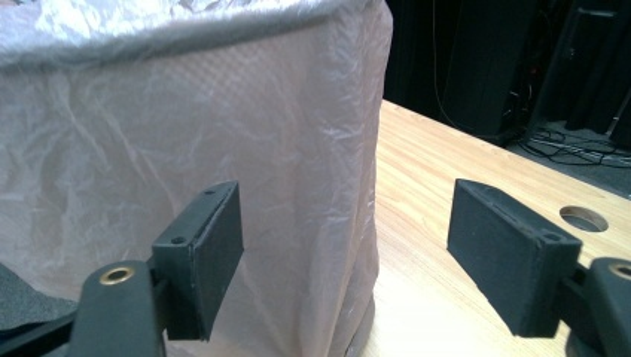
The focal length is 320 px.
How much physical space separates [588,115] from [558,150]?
371mm

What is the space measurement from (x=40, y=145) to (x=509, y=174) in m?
0.546

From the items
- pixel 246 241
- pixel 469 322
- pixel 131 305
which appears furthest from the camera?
pixel 469 322

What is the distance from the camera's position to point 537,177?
48.2 cm

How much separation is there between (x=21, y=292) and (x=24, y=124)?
145.0 cm

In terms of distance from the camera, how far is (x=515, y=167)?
0.506 meters

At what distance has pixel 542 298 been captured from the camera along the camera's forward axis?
6.9 centimetres

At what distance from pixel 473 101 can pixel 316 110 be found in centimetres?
169.3

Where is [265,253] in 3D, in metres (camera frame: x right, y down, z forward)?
(-0.024, 0.037, 0.160)

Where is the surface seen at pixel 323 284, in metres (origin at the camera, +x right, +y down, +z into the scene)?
(0.005, 0.058, 0.177)

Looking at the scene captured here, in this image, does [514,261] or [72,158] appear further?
[72,158]

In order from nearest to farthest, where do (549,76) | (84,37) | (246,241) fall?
(84,37), (246,241), (549,76)

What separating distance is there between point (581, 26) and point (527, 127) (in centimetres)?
45.5

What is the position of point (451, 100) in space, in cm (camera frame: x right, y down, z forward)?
(69.7, -39.7, 164.4)

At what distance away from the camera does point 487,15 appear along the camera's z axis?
1388 mm

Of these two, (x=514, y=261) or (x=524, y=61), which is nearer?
(x=514, y=261)

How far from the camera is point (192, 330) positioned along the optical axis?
0.070 metres

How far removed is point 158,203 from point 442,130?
0.579m

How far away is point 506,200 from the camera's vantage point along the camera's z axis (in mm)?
85

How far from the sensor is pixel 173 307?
6.8 cm

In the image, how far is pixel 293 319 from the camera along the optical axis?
18.6 centimetres

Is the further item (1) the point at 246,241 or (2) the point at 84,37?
(1) the point at 246,241

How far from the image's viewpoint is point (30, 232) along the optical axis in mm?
139
